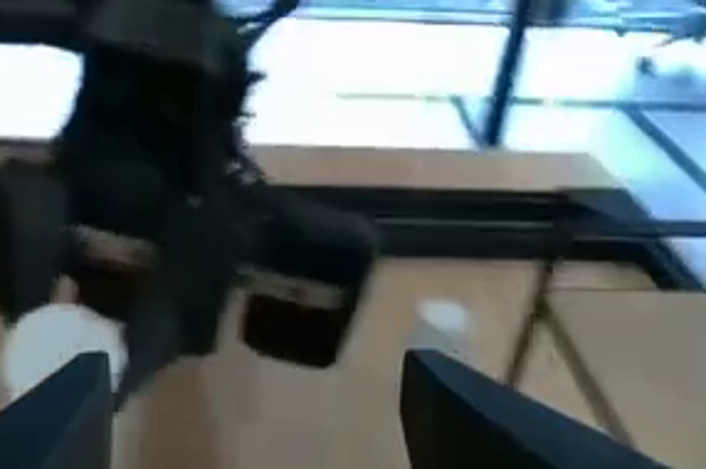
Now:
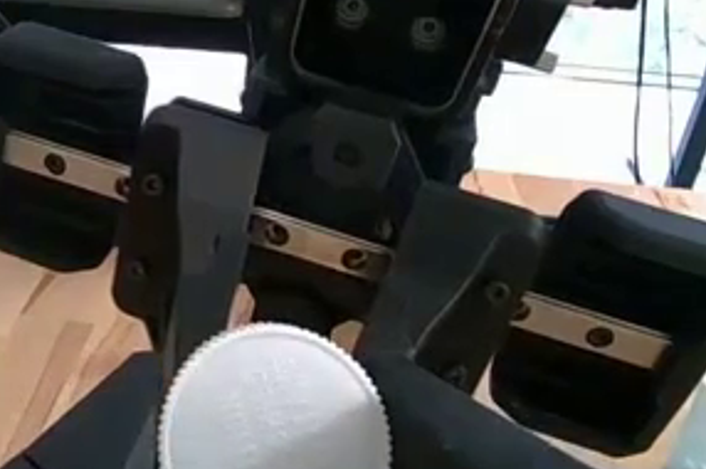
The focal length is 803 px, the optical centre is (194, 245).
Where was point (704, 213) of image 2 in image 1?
[462, 169]
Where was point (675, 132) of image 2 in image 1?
[492, 70]
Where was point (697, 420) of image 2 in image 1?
[426, 341]
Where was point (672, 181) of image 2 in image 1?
[493, 116]
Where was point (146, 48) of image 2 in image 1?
out of view
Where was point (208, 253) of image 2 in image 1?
[34, 288]
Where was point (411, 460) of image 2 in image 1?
on the gripper
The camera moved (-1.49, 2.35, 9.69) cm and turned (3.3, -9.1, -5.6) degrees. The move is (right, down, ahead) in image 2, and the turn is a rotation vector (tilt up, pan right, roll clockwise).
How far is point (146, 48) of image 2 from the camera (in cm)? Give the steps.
Same point in image 1: out of view, so can't triangulate
Estimated depth: about 85.5 cm
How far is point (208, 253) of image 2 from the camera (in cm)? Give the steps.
Same point in image 1: (34, 288)
Lens distortion: small
Corrected for the turn = (34, 288) rotated by (-3.3, 9.1, 5.6) degrees = (157, 324)
Parallax in y = 324 - 253 = 71 px
Pixels from centre = 324 - 245 = 79 px
Depth = (focal length * move down - pixels from centre * move ahead) / parallax = (803 * 2.35 - 79 * 9.69) / 71 = (1887.05 - 765.51) / 71 = 1121.54 / 71 = 15.8 cm
